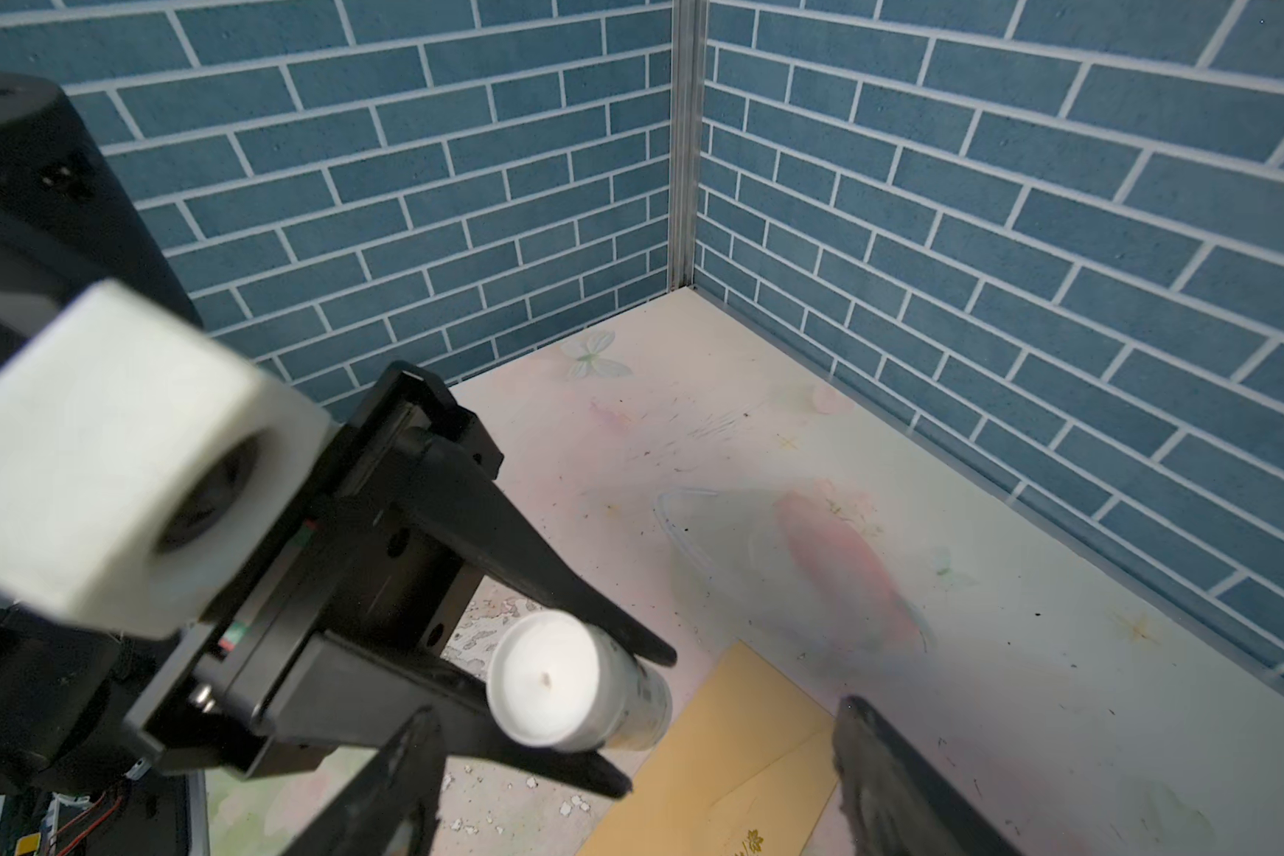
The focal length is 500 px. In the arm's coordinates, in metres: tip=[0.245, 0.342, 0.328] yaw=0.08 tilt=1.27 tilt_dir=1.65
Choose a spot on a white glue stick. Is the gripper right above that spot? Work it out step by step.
White glue stick: pixel (573, 695)
Going straight down, the gripper lands at: (629, 777)
Offset right in the picture ≈ -0.011 m
Offset up in the picture ≈ 0.005 m
Picture right, in the arm's axes = (cos(yaw), sin(yaw)) = (cos(0.08), sin(0.08)) = (0.997, 0.080)
Picture up, in the arm's axes = (-sin(yaw), cos(yaw)) = (-0.080, 0.997)
Move = offset right × picture right + offset up × picture up = -0.011 × (0.997, 0.080) + 0.005 × (-0.080, 0.997) = (-0.011, 0.004) m
Target = tip + move = (0.245, 0.342) + (-0.011, 0.004) = (0.234, 0.346) m
Length of the move = √((-0.011)² + 0.004²) = 0.012 m
Lined up (within 0.02 m)? 0.012 < 0.02, so yes
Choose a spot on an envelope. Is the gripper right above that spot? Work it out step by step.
Envelope: pixel (735, 781)
Going straight down, the gripper lands at: (629, 777)
Offset right in the picture ≈ 0.073 m
Offset up in the picture ≈ 0.066 m
Picture right, in the arm's axes = (cos(yaw), sin(yaw)) = (cos(0.08), sin(0.08)) = (0.997, 0.080)
Picture up, in the arm's axes = (-sin(yaw), cos(yaw)) = (-0.080, 0.997)
Move = offset right × picture right + offset up × picture up = 0.073 × (0.997, 0.080) + 0.066 × (-0.080, 0.997) = (0.068, 0.072) m
Target = tip + move = (0.245, 0.342) + (0.068, 0.072) = (0.313, 0.414) m
Length of the move = √(0.068² + 0.072²) = 0.099 m
Lined up (within 0.02 m)? 0.099 ≥ 0.02, so no
